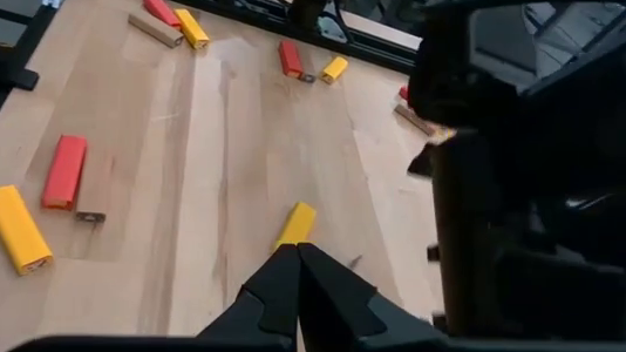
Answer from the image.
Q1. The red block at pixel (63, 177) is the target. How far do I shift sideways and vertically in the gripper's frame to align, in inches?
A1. It's 7.3 in left and 1.9 in down in the gripper's frame.

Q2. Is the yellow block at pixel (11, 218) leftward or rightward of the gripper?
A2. Pretty sure it's left.

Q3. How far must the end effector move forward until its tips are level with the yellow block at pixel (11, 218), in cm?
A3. Roughly 16.9 cm.

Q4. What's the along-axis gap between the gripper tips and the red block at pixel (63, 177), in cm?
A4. 21.6 cm ahead.

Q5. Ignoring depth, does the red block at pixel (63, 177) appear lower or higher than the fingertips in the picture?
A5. The red block at pixel (63, 177) is higher in the picture.

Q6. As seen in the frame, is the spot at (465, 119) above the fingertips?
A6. Yes.

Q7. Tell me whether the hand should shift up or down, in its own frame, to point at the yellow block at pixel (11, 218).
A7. Go down.

